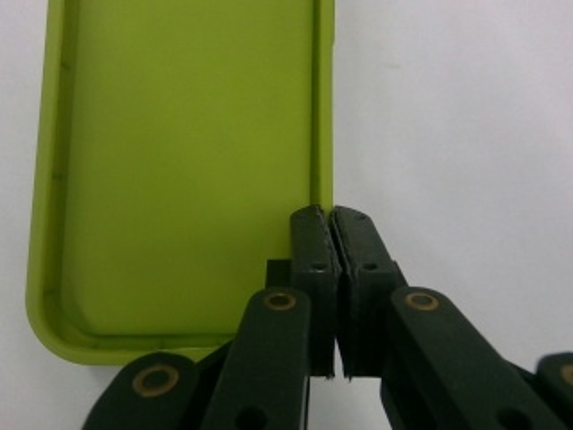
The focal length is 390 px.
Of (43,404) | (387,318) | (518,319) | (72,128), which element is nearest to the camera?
(387,318)

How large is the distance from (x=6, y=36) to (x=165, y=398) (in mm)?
136

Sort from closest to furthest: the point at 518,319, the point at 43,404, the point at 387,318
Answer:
the point at 387,318 < the point at 43,404 < the point at 518,319

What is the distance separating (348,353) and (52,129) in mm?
79

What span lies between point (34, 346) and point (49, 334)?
0.049m

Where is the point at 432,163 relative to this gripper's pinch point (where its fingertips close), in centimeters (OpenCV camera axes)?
(4.5, -2.6, 3.5)

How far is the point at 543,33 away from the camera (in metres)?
0.161

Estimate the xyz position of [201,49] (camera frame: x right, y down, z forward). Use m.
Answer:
(-0.021, -0.041, 0.096)

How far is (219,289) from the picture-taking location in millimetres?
92

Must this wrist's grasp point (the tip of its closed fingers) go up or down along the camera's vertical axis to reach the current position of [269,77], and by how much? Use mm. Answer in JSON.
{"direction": "up", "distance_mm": 41}

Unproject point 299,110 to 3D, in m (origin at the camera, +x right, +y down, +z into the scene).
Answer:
(0.003, -0.026, 0.097)

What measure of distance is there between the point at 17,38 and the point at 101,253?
0.294 ft

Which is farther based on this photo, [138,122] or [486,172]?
[486,172]

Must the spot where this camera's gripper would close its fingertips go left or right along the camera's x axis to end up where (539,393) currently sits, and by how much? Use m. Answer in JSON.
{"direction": "right", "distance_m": 0.024}

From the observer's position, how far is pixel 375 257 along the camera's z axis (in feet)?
0.248

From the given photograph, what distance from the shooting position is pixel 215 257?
0.093 meters

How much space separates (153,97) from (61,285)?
0.049 m

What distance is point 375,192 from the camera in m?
0.142

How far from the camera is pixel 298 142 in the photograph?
0.097 metres

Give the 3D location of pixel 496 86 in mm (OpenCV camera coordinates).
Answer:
(85, -52, 155)

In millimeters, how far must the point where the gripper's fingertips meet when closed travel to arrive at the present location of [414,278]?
49

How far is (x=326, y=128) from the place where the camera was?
0.092 metres

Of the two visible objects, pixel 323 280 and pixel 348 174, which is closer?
pixel 323 280

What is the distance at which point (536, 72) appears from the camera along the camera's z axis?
158 millimetres

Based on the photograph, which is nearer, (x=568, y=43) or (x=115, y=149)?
(x=115, y=149)

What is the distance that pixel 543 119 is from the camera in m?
0.156

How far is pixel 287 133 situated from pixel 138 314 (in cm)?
5.5
